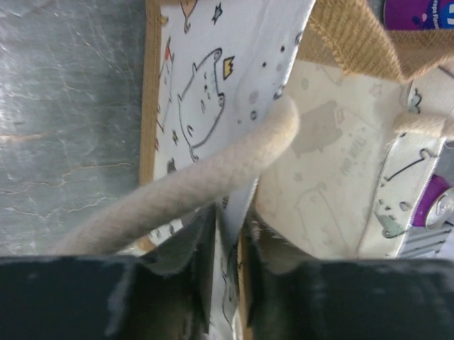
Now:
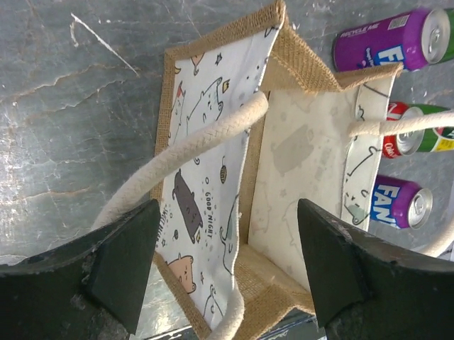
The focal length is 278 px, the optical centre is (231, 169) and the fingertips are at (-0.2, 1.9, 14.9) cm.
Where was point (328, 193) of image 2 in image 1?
[356, 193]
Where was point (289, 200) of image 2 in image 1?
[305, 187]
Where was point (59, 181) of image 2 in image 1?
[2, 121]
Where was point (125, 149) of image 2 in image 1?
[95, 89]
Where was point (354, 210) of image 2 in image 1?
[387, 222]
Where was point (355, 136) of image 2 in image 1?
[403, 132]
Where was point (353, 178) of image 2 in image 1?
[392, 185]
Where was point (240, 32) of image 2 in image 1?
out of view
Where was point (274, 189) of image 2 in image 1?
[287, 170]
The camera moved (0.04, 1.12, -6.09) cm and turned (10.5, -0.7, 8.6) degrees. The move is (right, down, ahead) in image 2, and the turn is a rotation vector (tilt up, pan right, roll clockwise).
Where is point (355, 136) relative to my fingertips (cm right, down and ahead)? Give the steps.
Same point in image 1: (403, 132)
Lens distortion: small
Without the rotation = (403, 132) rotated by (-10.5, 0.7, -8.6) degrees = (401, 158)
Parallax in x = 401 − 355 = 46 px
Pixels from centre = 401 − 231 = 170 px
Depth = (focal length × move right − pixels from centre × move ahead) / parallax = (278 × 0.04 − 170 × (-6.09)) / 46 = (11.12 − (-1035.3)) / 46 = 1046.42 / 46 = 22.7 cm
Right of the camera = (x − centre x) × depth / focal length = (355 − 231) × 22.7 / 278 = 10.1 cm
Down from the camera = (y − centre y) × depth / focal length = (136 − 169) × 22.7 / 278 = -2.7 cm
From the fingertips = (right, down, depth) − fingertips = (10.1, -2.7, 22.7) − (-0.2, 1.9, 14.9) = (10.3, -4.6, 7.8) cm
Between the fingers? no
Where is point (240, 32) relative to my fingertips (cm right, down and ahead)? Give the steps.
Same point in image 1: out of view, so can't triangulate
Depth ≈ 16.9 cm
Right of the camera = (x − centre x) × depth / focal length = (240 − 231) × 16.9 / 278 = 0.5 cm
Down from the camera = (y − centre y) × depth / focal length = (32 − 169) × 16.9 / 278 = -8.3 cm
From the fingertips = (right, down, depth) − fingertips = (0.5, -8.3, 16.9) − (-0.2, 1.9, 14.9) = (0.7, -10.2, 2.0) cm
Between the fingers? no
